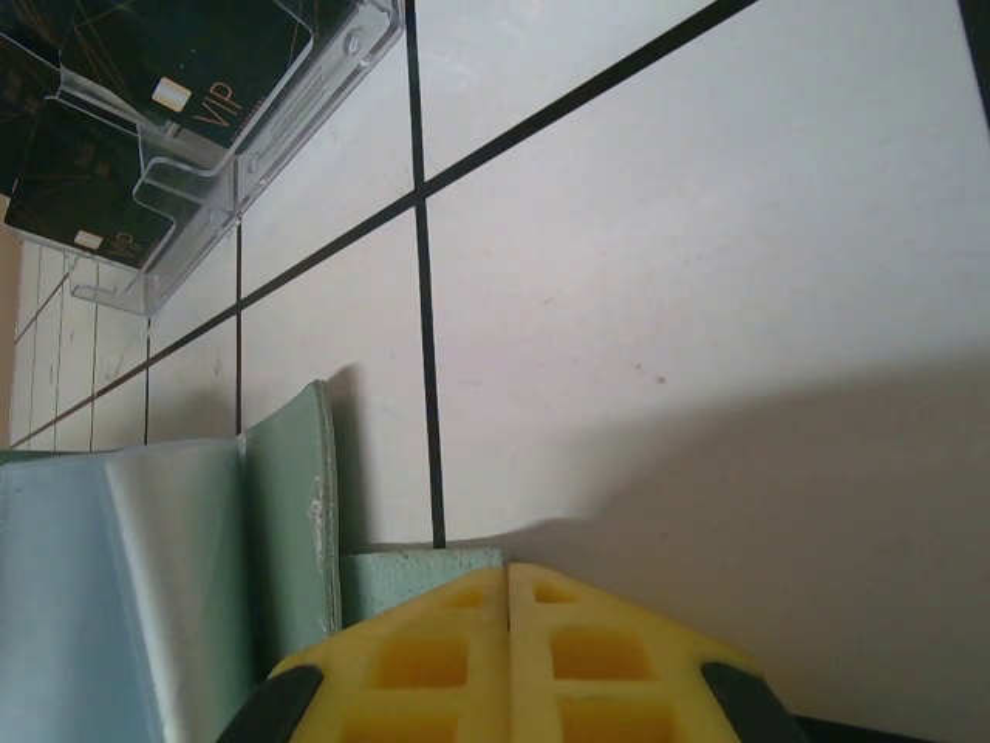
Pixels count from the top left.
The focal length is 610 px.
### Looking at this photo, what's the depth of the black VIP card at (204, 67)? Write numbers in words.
seven inches

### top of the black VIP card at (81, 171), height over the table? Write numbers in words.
two inches

